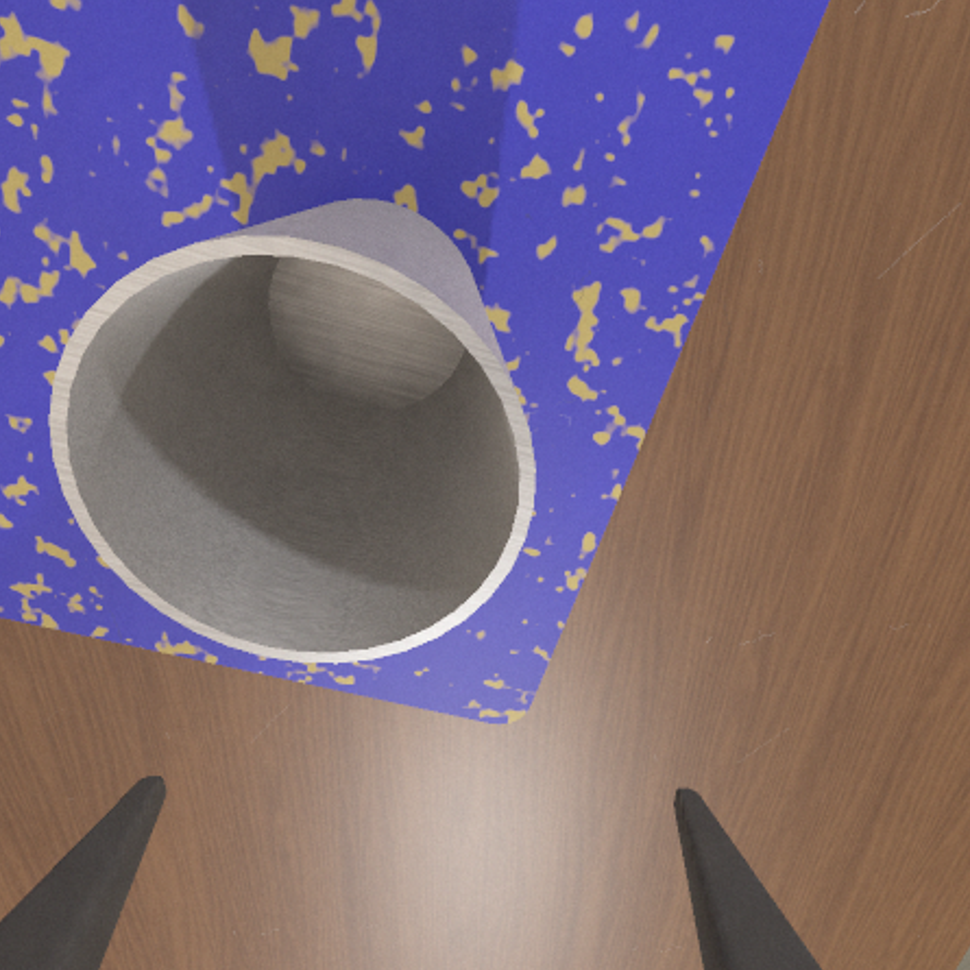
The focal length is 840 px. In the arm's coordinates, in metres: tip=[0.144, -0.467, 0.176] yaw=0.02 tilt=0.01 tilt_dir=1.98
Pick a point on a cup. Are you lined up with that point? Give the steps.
Cup: pixel (299, 434)
Where the gripper would land: (457, 466)
Offset right in the image ≈ -0.045 m
Offset up in the image ≈ -0.004 m
Image right, in the arm's axes = (cos(yaw), sin(yaw)) = (cos(0.02), sin(0.02)) = (1.000, 0.020)
Image up, in the arm's axes = (-sin(yaw), cos(yaw)) = (-0.020, 1.000)
Move = offset right × image right + offset up × image up = -0.045 × (1.000, 0.020) + (-0.004) × (-0.020, 1.000) = (-0.045, -0.005) m
New position = tip + move = (0.144, -0.467) + (-0.045, -0.005) = (0.099, -0.472) m
Length of the move = √((-0.045)² + (-0.005)²) = 0.045 m
Lined up (within 0.02 m)? 0.045 ≥ 0.02, so no
